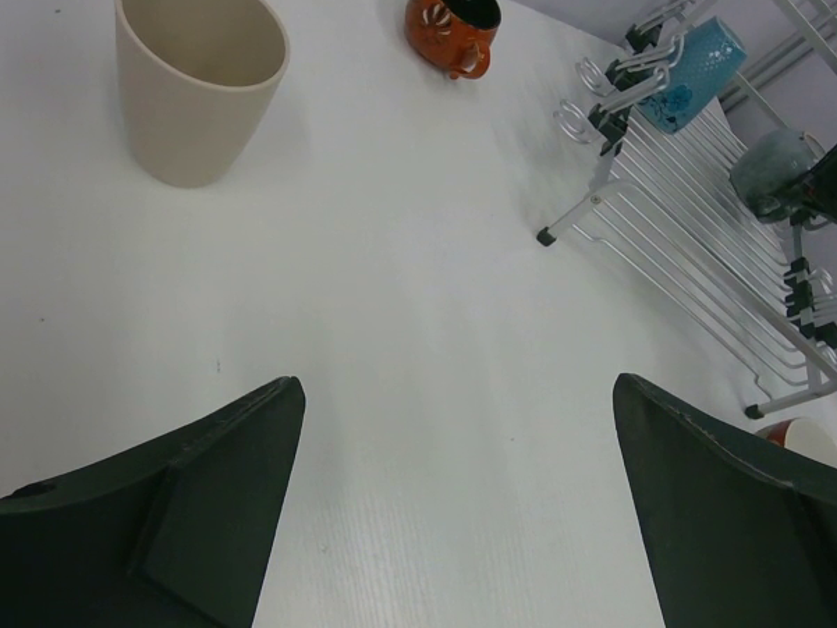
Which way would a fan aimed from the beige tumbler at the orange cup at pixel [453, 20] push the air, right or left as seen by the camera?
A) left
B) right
B
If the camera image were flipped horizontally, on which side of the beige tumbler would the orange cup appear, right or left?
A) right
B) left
B
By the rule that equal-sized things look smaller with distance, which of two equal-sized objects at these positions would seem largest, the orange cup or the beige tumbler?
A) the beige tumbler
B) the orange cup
A
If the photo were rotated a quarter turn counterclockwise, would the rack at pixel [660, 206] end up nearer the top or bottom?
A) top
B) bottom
A
